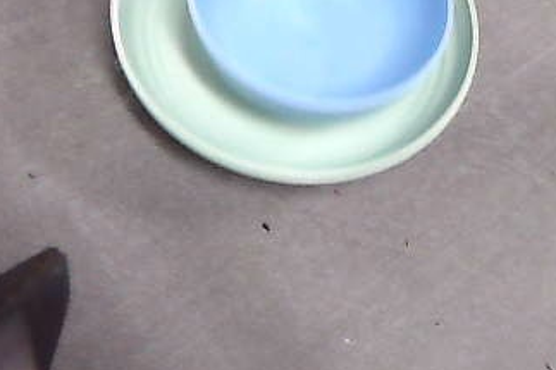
Fingertips to the bowl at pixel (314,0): how far?
Options: 25.2 cm | 52.5 cm | 36.4 cm
36.4 cm
Approach-axis distance from fingertips to the plate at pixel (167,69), please.
Options: 77.8 cm | 30.8 cm | 49.0 cm
30.8 cm
left or right for the plate
Options: right | left
left
